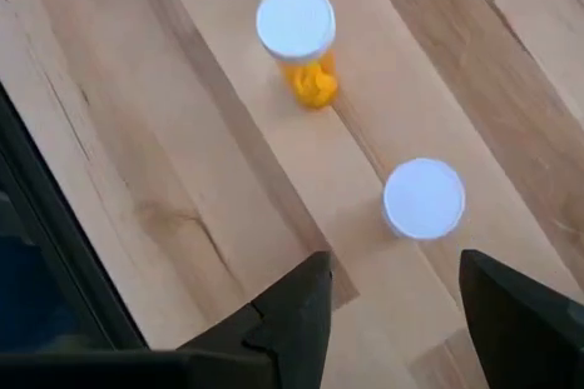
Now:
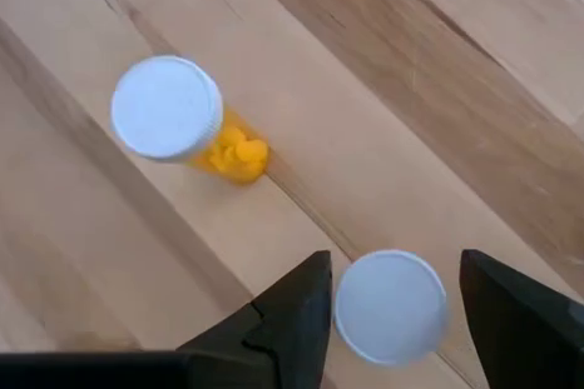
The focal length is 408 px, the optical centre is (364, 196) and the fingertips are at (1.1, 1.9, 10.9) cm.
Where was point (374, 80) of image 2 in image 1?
[431, 49]
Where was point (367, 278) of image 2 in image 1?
[409, 177]
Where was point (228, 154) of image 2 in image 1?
[307, 81]
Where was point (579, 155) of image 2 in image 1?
[580, 145]
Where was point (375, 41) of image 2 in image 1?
[438, 19]
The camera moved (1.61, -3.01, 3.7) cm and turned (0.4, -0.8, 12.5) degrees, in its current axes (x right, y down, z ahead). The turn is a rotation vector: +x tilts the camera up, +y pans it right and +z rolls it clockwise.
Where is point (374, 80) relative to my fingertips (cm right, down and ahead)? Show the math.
In image 1: (431, 49)
Lens distortion: small
Corrected for the turn = (431, 49) rotated by (-0.4, 0.8, -12.5) degrees = (404, 40)
Disparity in y = 40 − 80 = -40 px
Pixels from centre = 40 − 196 = -156 px
Depth = (focal length × move down − pixels from centre × move ahead) / disparity = (408 × (-3.01) − (-156) × 3.7) / (-40) = (-1228.08 − (-577.2)) / (-40) = -650.88 / (-40) = 16.3 cm
Right of the camera = (x − centre x) × depth / focal length = (374 − 364) × 16.3 / 408 = 0.4 cm
Down from the camera = (y − centre y) × depth / focal length = (80 − 196) × 16.3 / 408 = -4.6 cm
Offset = (right, down, depth) − fingertips = (0.4, -4.6, 16.3) − (1.1, 1.9, 10.9) = (-0.7, -6.5, 5.4) cm
Between the fingers? no
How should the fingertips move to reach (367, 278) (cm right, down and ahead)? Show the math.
In image 1: (409, 177)
Lens distortion: small
Corrected for the turn = (409, 177) rotated by (-0.4, 0.8, -12.5) degrees = (410, 170)
Disparity in y = 170 − 278 = -108 px
Pixels from centre = 170 − 196 = -26 px
Depth = (focal length × move down − pixels from centre × move ahead) / disparity = (408 × (-3.01) − (-26) × 3.7) / (-108) = (-1228.08 − (-96.2)) / (-108) = -1131.88 / (-108) = 10.5 cm
Right of the camera = (x − centre x) × depth / focal length = (367 − 364) × 10.5 / 408 = 0.1 cm
Down from the camera = (y − centre y) × depth / focal length = (278 − 196) × 10.5 / 408 = 2.1 cm
Offset = (right, down, depth) − fingertips = (0.1, 2.1, 10.5) − (1.1, 1.9, 10.9) = (-1.0, 0.2, -0.4) cm
Between the fingers? yes
